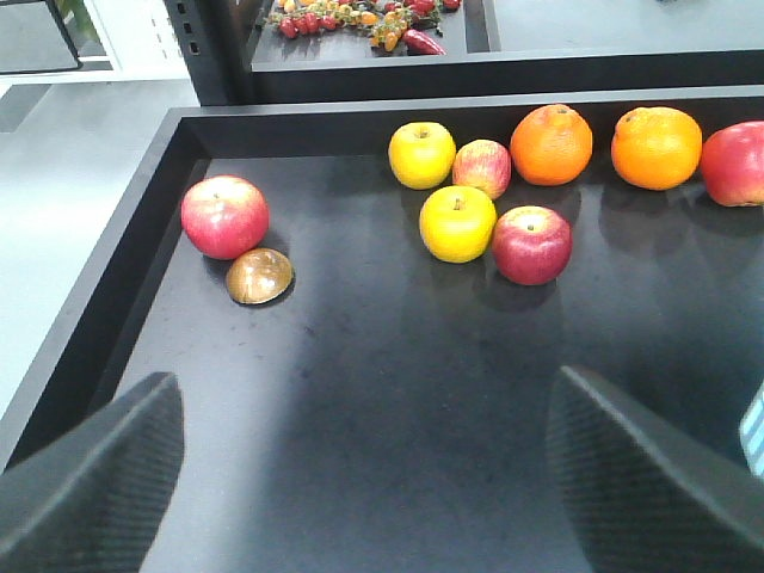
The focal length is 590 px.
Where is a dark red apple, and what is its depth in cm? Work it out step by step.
Location: (223, 209)
Edges: (188, 237), (262, 192)
Size in pixels = sqrt((262 - 188)**2 + (237 - 192)**2) = 87 px
Real size ~ 9.1 cm
Distance from the camera = focal length * real size / size in pixels = 590 * 9.1 / 87 = 61.7 cm
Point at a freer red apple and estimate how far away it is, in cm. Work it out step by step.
Location: (733, 152)
Edges: (731, 125), (731, 205)
Size in pixels = 205 - 125 = 80 px
Real size ~ 8.5 cm
Distance from the camera = focal length * real size / size in pixels = 590 * 8.5 / 80 = 62.7 cm
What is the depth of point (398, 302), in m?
0.610
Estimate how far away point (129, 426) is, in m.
0.095
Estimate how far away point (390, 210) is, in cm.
71.1
